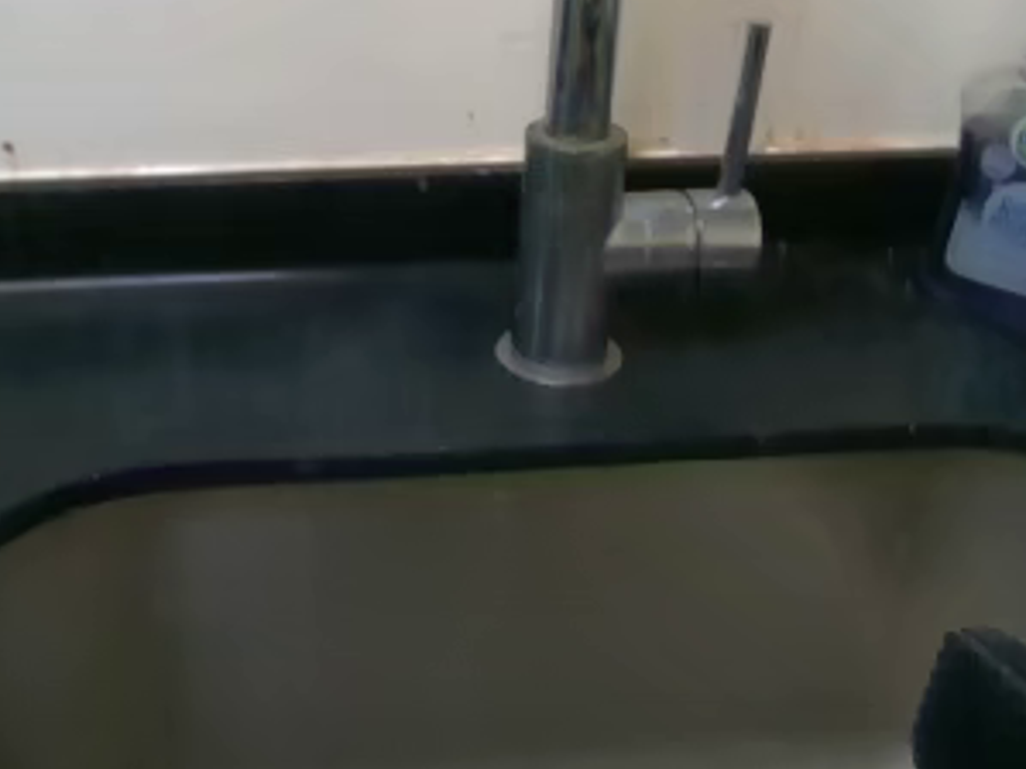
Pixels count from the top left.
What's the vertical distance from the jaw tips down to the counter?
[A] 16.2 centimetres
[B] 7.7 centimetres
[A] 16.2 centimetres
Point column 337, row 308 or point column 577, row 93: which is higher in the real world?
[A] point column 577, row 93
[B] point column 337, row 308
[A] point column 577, row 93
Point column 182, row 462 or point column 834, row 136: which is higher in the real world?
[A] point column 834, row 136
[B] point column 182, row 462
[A] point column 834, row 136
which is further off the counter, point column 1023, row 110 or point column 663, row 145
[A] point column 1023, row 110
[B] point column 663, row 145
[A] point column 1023, row 110
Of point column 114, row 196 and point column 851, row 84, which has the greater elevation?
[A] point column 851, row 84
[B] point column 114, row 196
[A] point column 851, row 84
